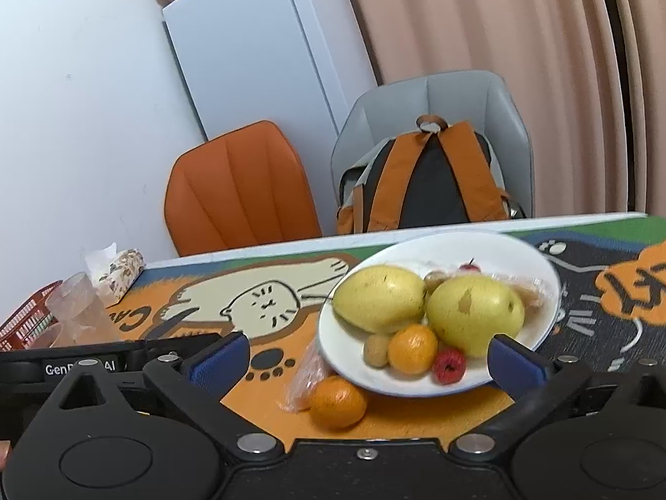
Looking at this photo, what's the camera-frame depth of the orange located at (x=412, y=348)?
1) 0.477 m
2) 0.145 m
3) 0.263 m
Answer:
3) 0.263 m
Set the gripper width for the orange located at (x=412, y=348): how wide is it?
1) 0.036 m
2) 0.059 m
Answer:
1) 0.036 m
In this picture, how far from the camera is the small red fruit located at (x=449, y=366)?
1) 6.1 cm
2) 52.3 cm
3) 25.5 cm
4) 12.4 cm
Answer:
3) 25.5 cm
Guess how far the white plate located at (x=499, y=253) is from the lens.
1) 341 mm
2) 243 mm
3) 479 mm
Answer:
1) 341 mm
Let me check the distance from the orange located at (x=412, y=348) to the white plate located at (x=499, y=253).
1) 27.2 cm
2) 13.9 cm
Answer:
2) 13.9 cm
